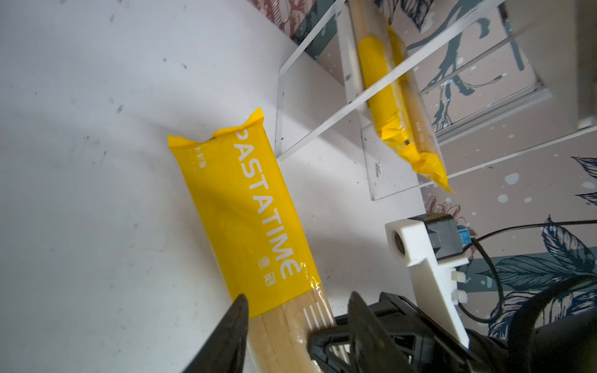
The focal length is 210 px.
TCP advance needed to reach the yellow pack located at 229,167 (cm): 10.2
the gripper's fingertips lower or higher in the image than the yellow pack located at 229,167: lower
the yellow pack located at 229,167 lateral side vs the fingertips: left
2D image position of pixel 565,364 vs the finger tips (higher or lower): lower
